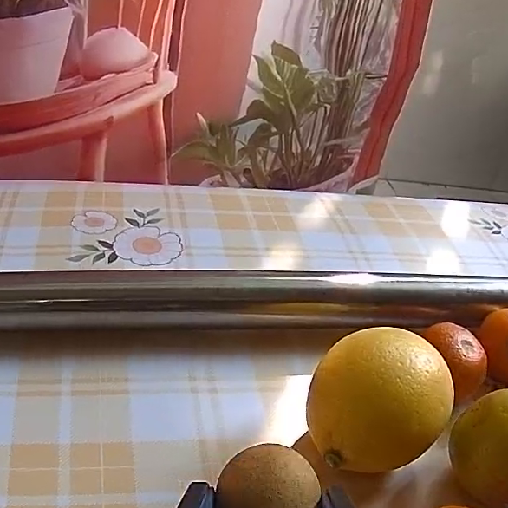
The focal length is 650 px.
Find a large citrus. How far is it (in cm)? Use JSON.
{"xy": [380, 400], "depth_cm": 22.8}
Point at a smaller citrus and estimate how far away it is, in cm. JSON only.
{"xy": [504, 447], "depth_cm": 23.1}
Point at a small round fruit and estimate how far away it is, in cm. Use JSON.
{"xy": [269, 499], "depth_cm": 14.0}
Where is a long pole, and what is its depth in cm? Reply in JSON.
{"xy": [102, 305], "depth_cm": 27.7}
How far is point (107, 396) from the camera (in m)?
0.266
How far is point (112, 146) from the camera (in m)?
0.642
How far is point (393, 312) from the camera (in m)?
0.312
